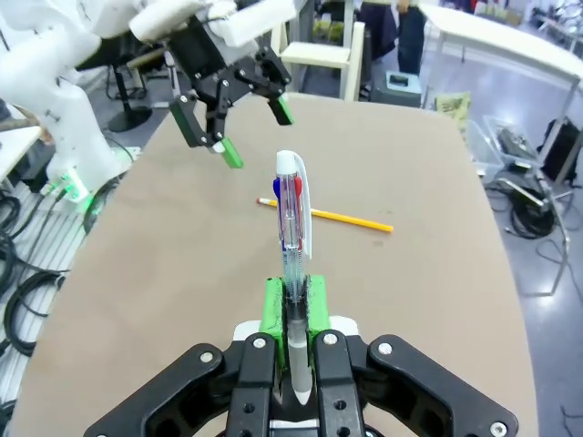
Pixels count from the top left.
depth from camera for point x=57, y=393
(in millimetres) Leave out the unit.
265
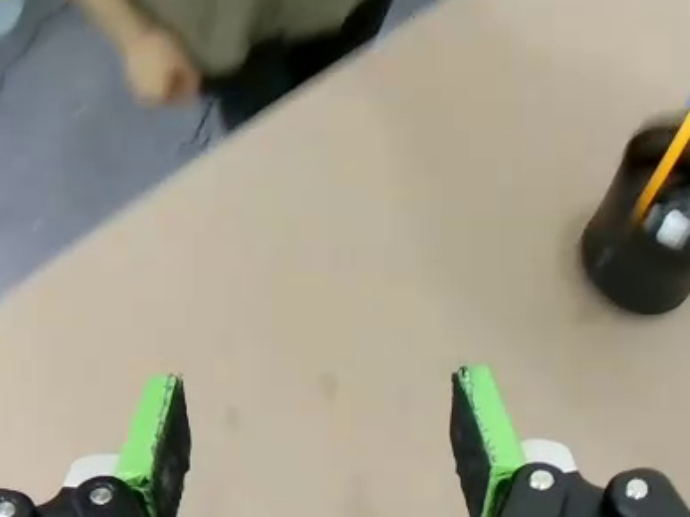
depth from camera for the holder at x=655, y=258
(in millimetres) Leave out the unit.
303
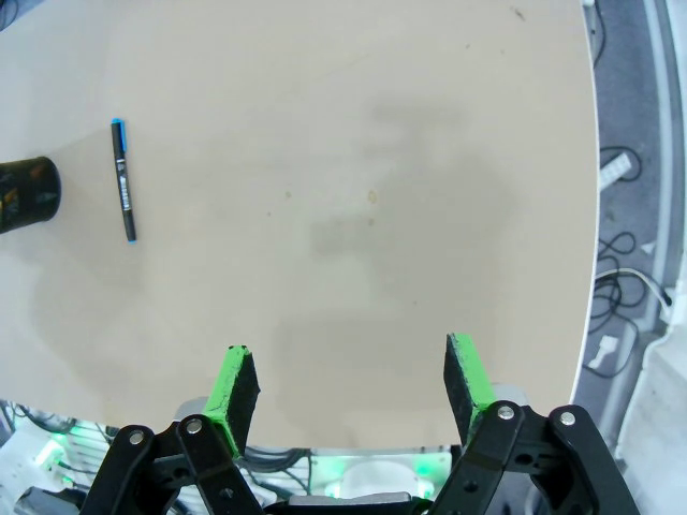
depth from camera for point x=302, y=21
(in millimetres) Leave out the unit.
305
